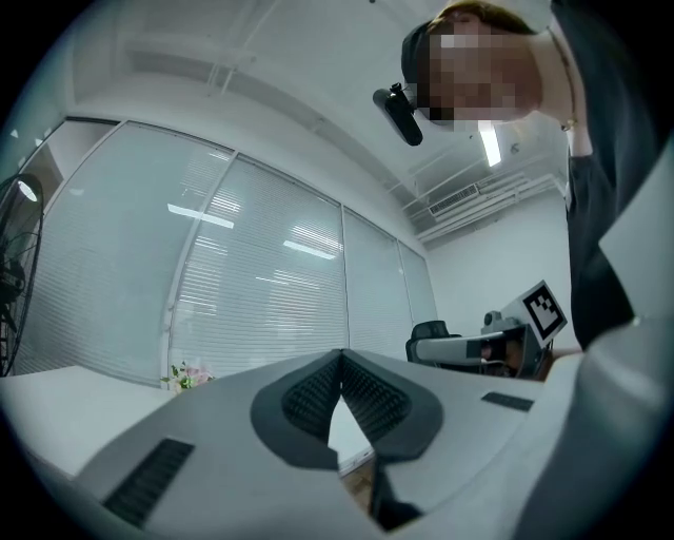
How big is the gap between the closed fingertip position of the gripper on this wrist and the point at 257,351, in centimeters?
81.9

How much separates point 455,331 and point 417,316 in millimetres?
971

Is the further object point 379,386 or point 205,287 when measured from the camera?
point 205,287

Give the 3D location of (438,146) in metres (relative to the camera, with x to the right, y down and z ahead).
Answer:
(1.441, -1.790, 1.708)

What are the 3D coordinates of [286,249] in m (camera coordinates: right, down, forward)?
(-0.341, -0.138, 1.016)

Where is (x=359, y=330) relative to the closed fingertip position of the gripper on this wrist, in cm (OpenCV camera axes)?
(15.6, 41.6, 106.8)

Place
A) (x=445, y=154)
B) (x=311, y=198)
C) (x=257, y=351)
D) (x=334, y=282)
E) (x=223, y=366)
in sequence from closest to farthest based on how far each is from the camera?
(x=223, y=366), (x=257, y=351), (x=334, y=282), (x=311, y=198), (x=445, y=154)

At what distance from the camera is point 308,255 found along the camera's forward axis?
43.54 inches

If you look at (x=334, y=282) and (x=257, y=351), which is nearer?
(x=257, y=351)

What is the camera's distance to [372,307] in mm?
1358

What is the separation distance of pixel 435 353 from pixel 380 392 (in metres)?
0.13

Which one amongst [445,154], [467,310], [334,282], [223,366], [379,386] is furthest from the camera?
[467,310]

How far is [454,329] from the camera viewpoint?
6.949 ft

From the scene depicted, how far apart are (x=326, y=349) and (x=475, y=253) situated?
112.28 inches

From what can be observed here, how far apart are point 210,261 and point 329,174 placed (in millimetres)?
1471

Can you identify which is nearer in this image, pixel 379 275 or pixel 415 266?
pixel 379 275

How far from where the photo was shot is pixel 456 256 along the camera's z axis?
2.44 meters

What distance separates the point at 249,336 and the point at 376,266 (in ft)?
4.21

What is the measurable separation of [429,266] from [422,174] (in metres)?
1.63

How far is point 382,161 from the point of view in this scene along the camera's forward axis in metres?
1.99

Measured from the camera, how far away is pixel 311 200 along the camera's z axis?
1310mm

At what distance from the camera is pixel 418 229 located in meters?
2.96

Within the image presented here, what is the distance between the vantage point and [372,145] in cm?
178.2

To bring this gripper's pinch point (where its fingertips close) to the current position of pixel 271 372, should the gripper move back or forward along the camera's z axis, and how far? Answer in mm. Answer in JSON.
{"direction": "back", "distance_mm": 37}

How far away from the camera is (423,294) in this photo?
2.19 metres

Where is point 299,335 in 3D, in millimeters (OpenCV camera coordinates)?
(-228, 387, 878)

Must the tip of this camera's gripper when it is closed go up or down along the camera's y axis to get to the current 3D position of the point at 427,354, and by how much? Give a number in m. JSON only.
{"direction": "down", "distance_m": 0.048}
